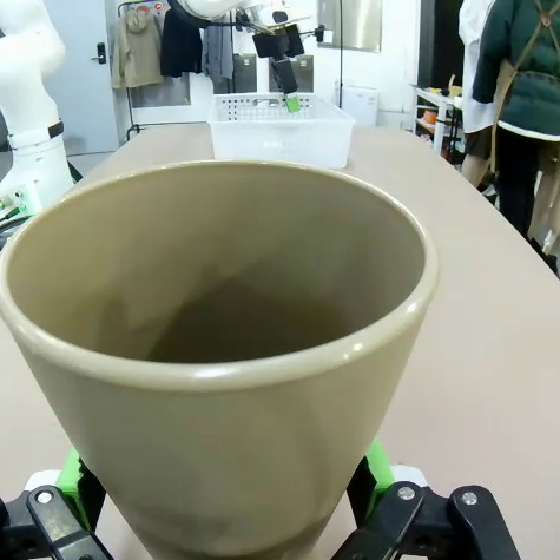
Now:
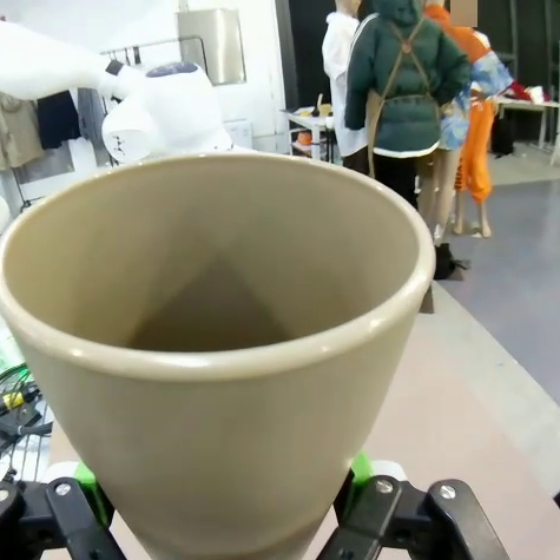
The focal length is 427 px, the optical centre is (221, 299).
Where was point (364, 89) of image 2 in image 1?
[497, 57]
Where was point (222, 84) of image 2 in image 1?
[357, 49]
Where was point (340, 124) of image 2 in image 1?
[467, 96]
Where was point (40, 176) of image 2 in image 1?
[154, 103]
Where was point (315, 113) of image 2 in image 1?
[445, 93]
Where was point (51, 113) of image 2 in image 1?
[176, 43]
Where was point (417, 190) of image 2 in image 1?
[537, 187]
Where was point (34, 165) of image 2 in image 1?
[150, 91]
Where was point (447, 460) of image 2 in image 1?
[555, 407]
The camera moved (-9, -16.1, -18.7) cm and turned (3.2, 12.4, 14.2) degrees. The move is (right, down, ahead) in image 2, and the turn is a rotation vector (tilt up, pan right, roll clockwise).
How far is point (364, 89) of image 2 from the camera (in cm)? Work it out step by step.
Same point in image 1: (497, 57)
Lens distortion: too large to triangulate
Depth by eye ~ 167.3 cm
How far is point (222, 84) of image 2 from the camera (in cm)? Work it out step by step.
Same point in image 1: (357, 49)
Lens distortion: too large to triangulate
Depth by eye ~ 361.6 cm
